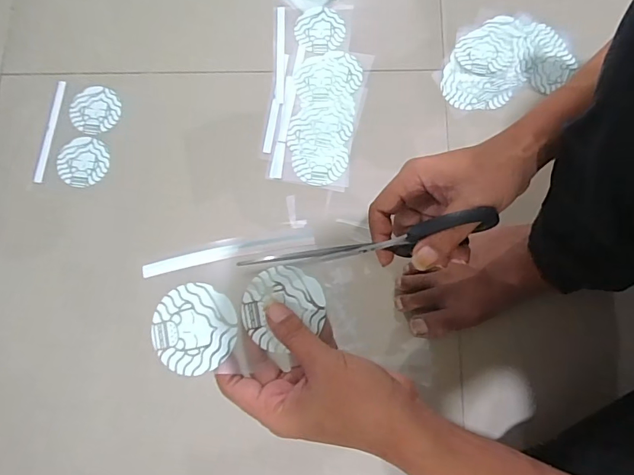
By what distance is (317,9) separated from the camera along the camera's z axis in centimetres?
59.2

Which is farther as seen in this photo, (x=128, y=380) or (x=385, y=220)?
(x=128, y=380)

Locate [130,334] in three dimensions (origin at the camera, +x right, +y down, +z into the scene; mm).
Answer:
(-226, 117, 524)

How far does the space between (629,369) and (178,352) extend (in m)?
0.519

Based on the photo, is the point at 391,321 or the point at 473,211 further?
the point at 391,321

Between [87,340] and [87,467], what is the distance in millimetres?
142

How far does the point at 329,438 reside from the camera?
0.304 m

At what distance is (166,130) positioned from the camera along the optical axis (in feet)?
1.864

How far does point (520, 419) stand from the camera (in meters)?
0.482

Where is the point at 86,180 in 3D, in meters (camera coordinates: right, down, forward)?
(-0.293, -0.072, 0.551)

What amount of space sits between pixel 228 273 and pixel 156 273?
0.189 feet

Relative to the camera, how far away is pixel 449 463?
28.0cm

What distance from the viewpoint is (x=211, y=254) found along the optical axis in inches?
13.56

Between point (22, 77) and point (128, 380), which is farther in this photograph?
point (22, 77)

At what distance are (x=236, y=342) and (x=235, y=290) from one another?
0.040 m

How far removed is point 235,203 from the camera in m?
0.543

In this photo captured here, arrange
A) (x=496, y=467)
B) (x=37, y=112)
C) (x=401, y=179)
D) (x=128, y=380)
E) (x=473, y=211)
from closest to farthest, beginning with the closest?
(x=496, y=467), (x=473, y=211), (x=401, y=179), (x=128, y=380), (x=37, y=112)

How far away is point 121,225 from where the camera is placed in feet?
1.779

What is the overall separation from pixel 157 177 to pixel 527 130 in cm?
42.6

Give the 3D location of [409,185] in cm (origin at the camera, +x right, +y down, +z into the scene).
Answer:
(7.8, -4.4, 36.2)

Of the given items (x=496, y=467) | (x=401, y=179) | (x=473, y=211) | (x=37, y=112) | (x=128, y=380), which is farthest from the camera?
(x=37, y=112)

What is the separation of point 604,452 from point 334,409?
0.254 meters

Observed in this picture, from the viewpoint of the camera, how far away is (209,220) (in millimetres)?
541
